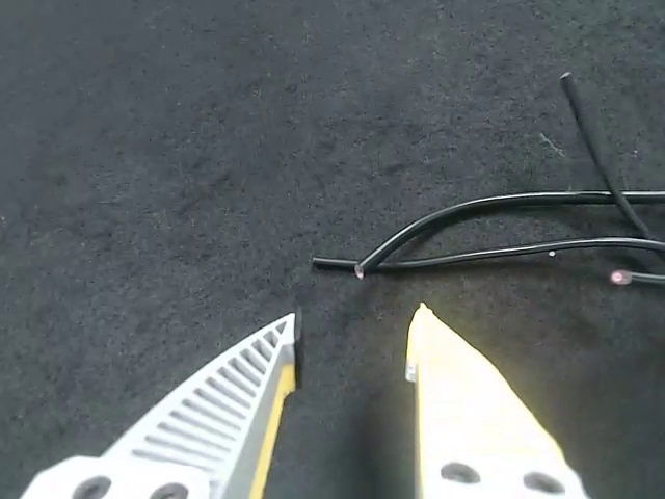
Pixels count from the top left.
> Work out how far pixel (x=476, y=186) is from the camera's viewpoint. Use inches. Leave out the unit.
7.3
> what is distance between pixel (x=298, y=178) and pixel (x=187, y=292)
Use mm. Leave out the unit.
62
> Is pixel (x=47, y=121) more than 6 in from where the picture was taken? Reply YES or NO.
YES
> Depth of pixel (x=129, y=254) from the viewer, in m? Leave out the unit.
0.180
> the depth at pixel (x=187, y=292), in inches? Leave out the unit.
6.9
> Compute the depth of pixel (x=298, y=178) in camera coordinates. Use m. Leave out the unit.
0.189
